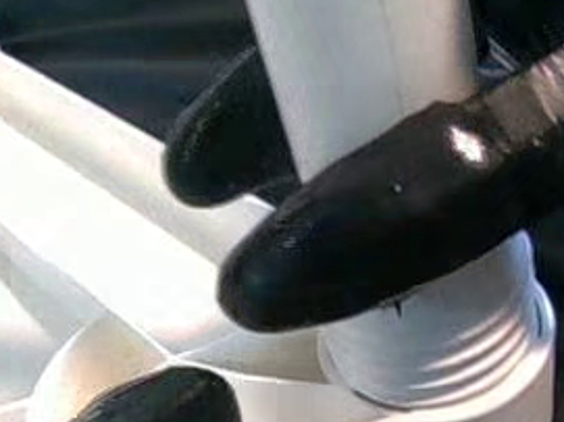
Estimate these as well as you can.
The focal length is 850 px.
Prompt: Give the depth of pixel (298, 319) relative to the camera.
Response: 14.0 cm.

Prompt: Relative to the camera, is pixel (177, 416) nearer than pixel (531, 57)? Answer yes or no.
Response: Yes.

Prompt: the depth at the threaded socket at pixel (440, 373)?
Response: 16.6 cm.

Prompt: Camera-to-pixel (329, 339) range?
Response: 18.2 cm.

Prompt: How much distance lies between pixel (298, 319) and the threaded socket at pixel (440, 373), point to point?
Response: 4.2 cm.

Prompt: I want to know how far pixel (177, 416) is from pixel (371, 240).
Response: 5.3 cm.

